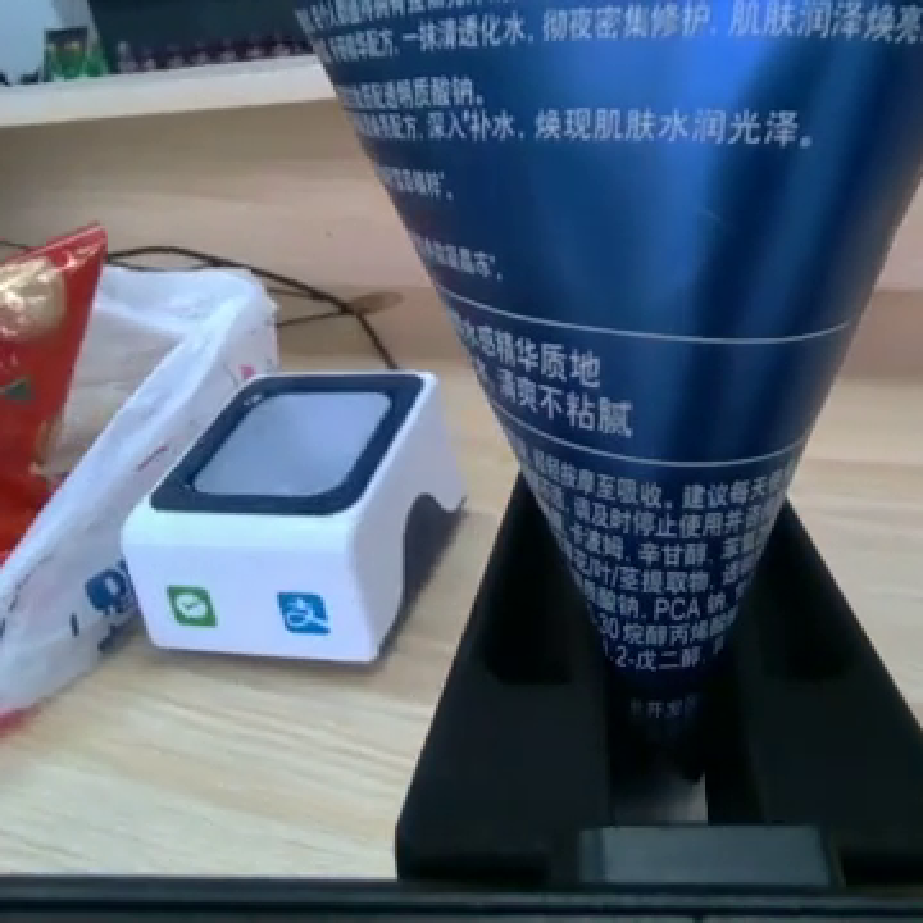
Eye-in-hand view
I'm curious how wide the scanner is.
[A] 19 cm
[B] 8 cm
[C] 13 cm
=> C
Which sits further from the lens, the scanner or the tube?
[A] the tube
[B] the scanner
=> B
